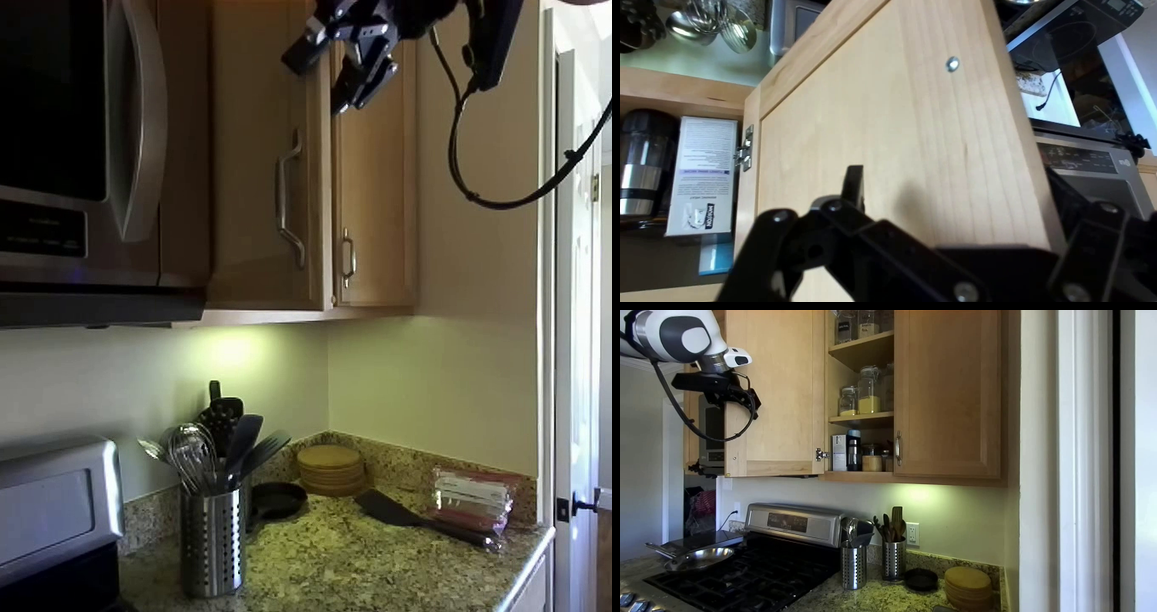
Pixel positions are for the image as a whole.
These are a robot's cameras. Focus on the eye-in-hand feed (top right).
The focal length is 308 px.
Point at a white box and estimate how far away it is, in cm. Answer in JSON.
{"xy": [704, 175], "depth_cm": 42.8}
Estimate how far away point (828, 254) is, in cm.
11.7
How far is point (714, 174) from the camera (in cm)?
43.4
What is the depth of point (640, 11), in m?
0.569
